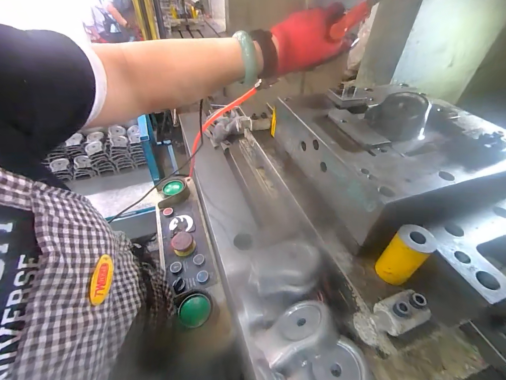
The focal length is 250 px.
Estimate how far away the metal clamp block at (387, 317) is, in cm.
34.2
